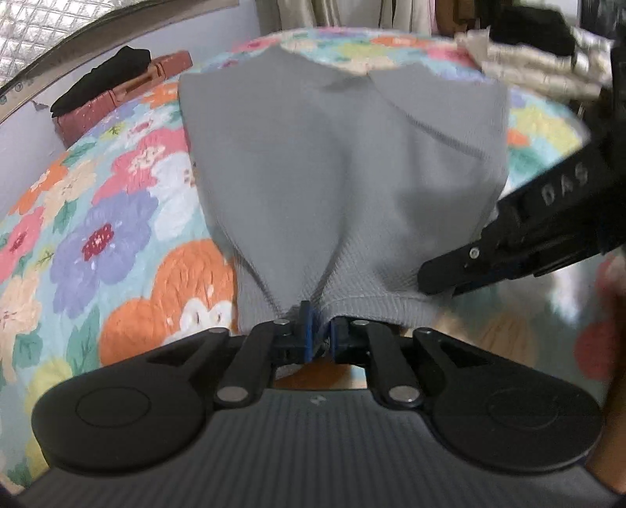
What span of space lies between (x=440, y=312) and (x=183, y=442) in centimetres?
15.5

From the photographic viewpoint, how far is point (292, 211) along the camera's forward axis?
0.754 feet

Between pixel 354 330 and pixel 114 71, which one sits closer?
pixel 354 330

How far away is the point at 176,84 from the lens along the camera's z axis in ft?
1.774

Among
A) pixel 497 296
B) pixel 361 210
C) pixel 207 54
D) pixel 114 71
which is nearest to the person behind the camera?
pixel 497 296

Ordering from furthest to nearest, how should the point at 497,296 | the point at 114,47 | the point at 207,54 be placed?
the point at 207,54 → the point at 114,47 → the point at 497,296

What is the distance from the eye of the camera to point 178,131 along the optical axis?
0.374m

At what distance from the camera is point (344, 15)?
1.197 meters

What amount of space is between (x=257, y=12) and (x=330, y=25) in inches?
15.31

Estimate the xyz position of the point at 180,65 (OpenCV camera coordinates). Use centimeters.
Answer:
(-40.3, -54.1, 67.7)

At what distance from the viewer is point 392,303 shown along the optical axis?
0.162m

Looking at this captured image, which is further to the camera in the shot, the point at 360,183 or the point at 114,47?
the point at 114,47

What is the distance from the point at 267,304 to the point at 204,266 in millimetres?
70

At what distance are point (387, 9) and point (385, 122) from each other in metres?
1.152

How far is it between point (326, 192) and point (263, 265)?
81mm

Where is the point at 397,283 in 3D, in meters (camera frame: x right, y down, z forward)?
(0.049, 0.022, 0.173)

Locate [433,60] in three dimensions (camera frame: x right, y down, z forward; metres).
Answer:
(0.237, -0.380, 0.473)

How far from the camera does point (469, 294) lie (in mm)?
173

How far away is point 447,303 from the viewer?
0.166m

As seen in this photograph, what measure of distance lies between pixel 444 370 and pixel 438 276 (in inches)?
3.56

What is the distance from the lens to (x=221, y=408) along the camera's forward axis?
2.25 inches

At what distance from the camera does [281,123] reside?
0.319 metres

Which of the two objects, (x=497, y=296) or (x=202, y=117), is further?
(x=202, y=117)
